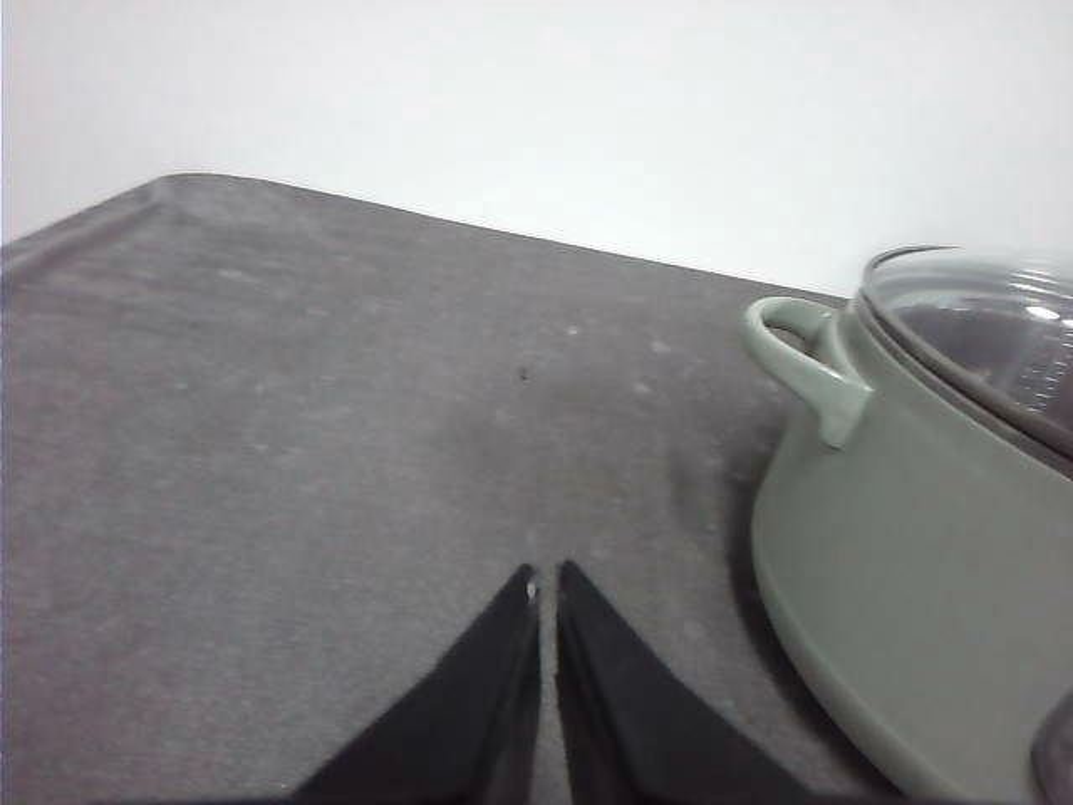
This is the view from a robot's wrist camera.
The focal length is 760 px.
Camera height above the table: 22.0 cm
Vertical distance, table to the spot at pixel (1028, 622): 9.8 cm
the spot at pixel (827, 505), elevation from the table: 8.1 cm
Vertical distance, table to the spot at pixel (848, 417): 11.2 cm
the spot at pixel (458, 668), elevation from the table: 15.6 cm
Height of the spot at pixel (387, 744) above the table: 16.1 cm
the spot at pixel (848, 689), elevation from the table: 3.7 cm
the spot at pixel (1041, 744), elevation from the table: 7.0 cm
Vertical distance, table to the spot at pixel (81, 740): 0.0 cm
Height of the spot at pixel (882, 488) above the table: 10.1 cm
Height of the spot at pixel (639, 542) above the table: 0.0 cm
